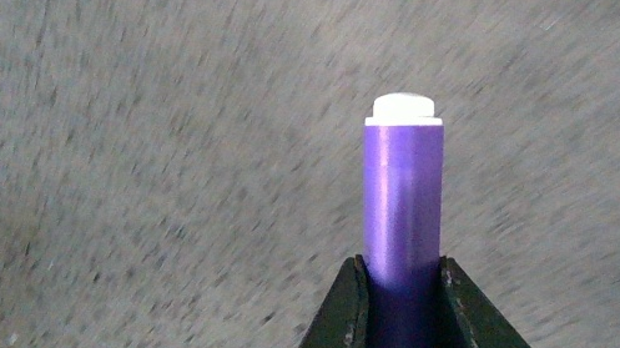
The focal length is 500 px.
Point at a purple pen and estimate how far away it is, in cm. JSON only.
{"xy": [404, 134], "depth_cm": 8.9}
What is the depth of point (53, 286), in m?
0.155
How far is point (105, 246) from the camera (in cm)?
16.0
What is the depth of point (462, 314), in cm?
8.0
